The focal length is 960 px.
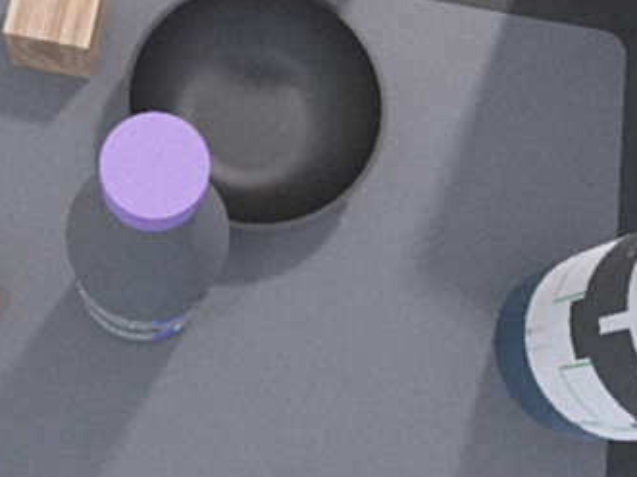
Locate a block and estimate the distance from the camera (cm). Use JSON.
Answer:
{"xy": [56, 16], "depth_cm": 45.5}

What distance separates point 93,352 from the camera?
1.540ft

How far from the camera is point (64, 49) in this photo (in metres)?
0.460

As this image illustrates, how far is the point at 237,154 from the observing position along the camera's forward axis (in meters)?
0.499

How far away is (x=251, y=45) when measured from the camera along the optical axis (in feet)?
1.673

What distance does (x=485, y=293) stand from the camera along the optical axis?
0.514m

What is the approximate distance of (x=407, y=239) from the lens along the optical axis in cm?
51.2

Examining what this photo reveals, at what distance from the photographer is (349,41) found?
50.0 cm

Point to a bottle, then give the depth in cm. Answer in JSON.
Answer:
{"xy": [147, 231], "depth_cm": 27.5}
